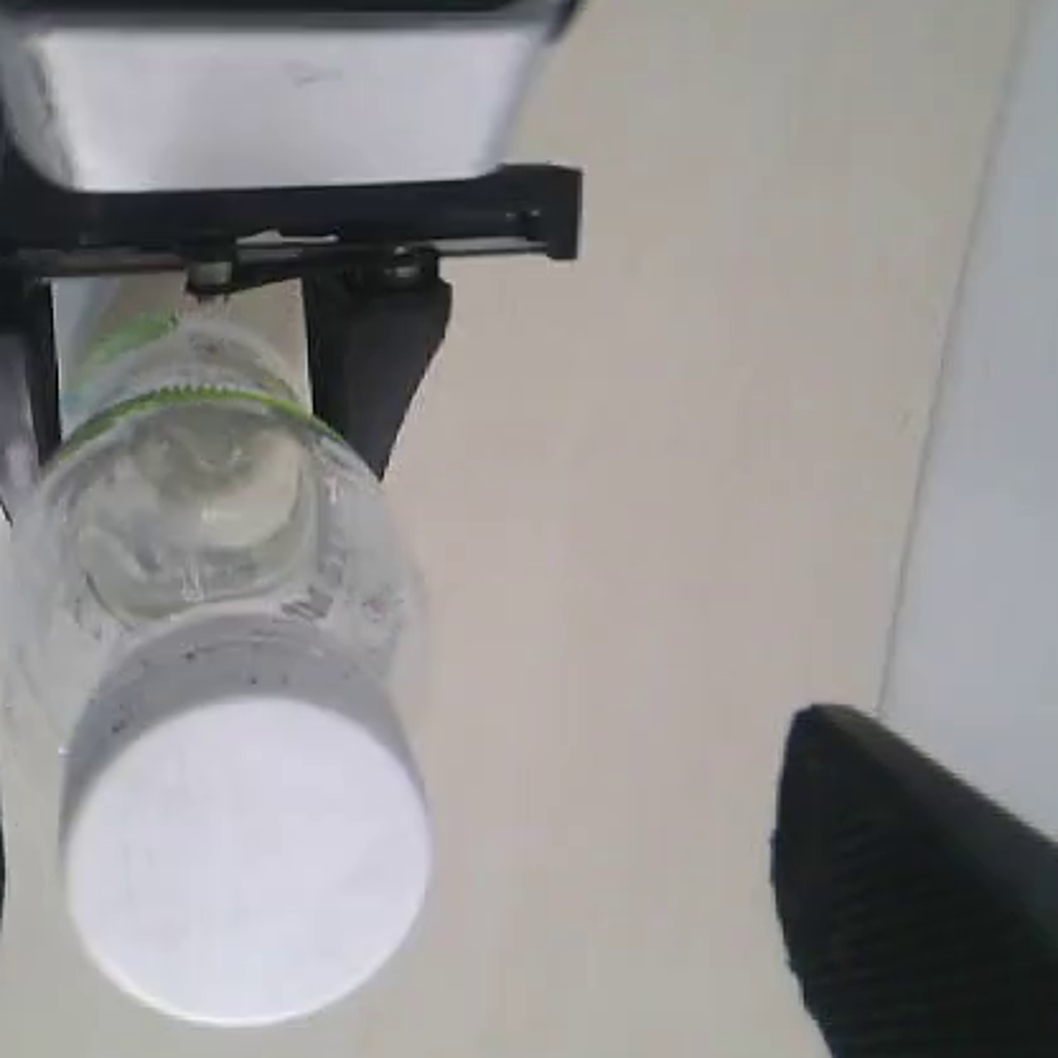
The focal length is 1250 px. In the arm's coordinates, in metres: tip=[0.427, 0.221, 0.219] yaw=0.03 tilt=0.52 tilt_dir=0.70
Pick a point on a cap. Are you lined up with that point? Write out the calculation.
Cap: at (245, 858)
Spot straight below the gripper: (332, 758)
Offset right in the picture ~ -0.008 m
Offset up in the picture ~ -0.011 m
Picture right, in the arm's axes = (cos(yaw), sin(yaw)) = (cos(0.03), sin(0.03)) = (1.000, 0.030)
Picture up, in the arm's axes = (-sin(yaw), cos(yaw)) = (-0.030, 1.000)
Move = offset right * picture right + offset up * picture up = -0.008 * (1.000, 0.030) + (-0.011) * (-0.030, 1.000) = (-0.008, -0.011) m
Goal = tip + move = (0.427, 0.221) + (-0.008, -0.011) = (0.419, 0.210) m
Distance to move = sqrt((-0.008)**2 + (-0.011)**2) = 0.014 m
Lined up (within 0.02 m)? 0.014 < 0.02, so yes
